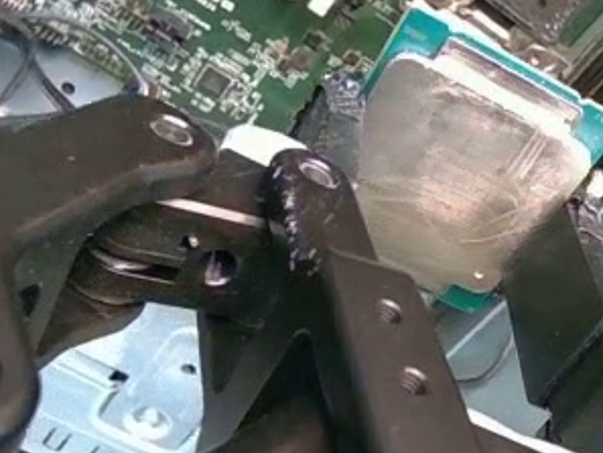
**Now determine: the spot at pixel <163, 263> or the spot at pixel <380, 252>, which is farther from the camera?**
the spot at pixel <380, 252>

**Estimate depth: the spot at pixel <98, 43>. (Unit: centimeters)**
32.9 cm

**Which of these two is further from the camera: the cpu @ <472, 181>, the spot at pixel <405, 338>?**
the cpu @ <472, 181>

